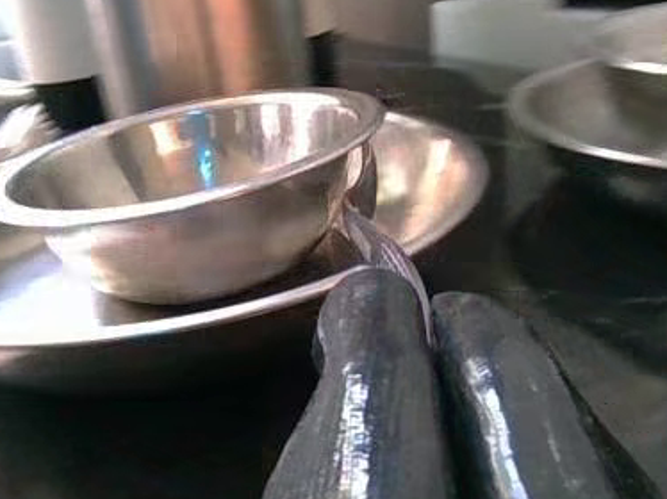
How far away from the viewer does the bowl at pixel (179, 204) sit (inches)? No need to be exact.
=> It's roughly 7in from the lens.
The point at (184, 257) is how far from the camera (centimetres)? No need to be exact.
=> Close to 20cm.
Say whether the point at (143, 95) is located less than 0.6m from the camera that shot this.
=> Yep.
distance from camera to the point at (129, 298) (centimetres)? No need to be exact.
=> About 22cm.
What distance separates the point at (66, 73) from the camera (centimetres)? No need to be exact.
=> 45cm, roughly.
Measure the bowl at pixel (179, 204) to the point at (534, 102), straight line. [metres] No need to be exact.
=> The distance is about 0.15m.
